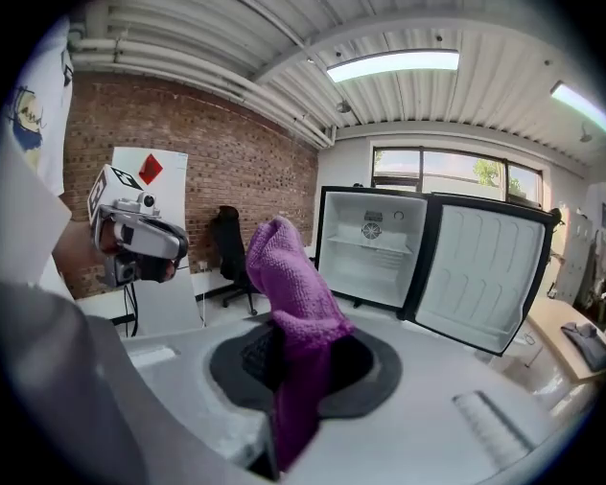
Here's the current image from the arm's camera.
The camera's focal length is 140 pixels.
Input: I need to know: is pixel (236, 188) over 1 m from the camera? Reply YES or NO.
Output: YES
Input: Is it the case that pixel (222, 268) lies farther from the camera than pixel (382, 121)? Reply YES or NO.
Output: NO
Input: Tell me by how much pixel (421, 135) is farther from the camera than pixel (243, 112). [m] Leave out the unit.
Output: 0.24
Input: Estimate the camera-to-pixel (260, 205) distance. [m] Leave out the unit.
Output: 1.94
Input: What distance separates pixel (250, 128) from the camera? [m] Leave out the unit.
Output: 1.53
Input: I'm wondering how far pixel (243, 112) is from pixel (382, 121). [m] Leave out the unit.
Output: 2.18
